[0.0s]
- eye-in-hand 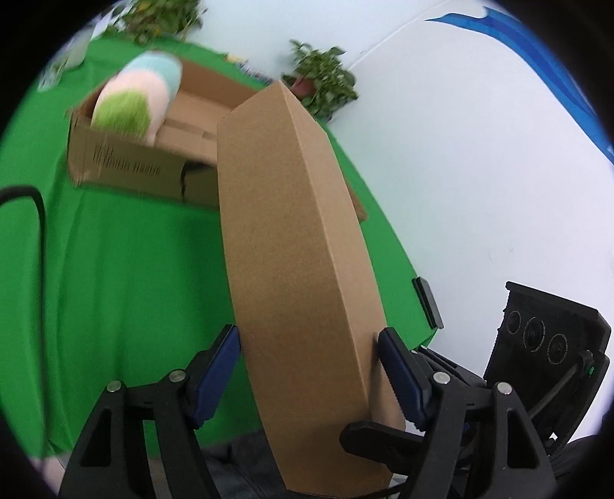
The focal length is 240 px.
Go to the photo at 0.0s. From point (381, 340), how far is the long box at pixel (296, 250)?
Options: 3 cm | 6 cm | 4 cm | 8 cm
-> 6 cm
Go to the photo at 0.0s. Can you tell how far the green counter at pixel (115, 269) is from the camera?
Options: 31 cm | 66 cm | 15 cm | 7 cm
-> 15 cm
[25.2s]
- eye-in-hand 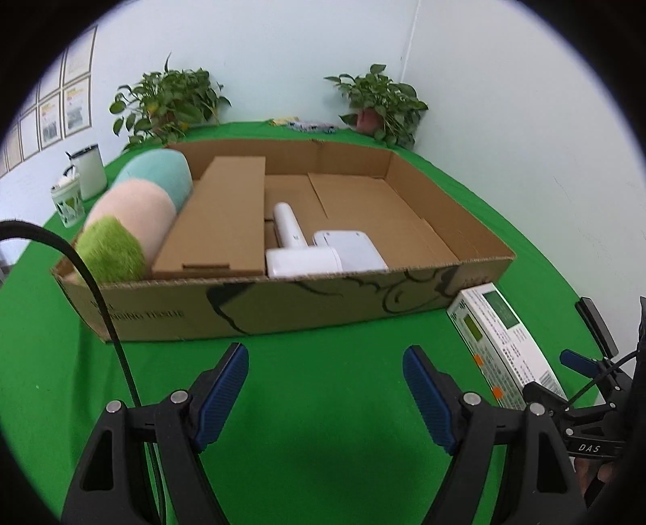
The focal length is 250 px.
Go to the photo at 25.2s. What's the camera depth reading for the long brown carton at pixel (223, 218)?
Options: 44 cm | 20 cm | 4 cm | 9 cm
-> 20 cm
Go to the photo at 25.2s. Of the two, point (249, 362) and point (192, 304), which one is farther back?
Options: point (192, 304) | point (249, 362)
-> point (249, 362)
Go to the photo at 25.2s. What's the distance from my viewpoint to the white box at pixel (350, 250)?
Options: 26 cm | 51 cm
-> 26 cm
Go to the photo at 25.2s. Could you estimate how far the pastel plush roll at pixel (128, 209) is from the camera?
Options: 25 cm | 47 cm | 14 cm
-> 14 cm
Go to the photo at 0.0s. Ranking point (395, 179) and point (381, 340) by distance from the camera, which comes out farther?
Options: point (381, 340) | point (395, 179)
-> point (395, 179)
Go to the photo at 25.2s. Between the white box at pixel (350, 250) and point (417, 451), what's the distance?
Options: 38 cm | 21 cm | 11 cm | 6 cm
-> 21 cm
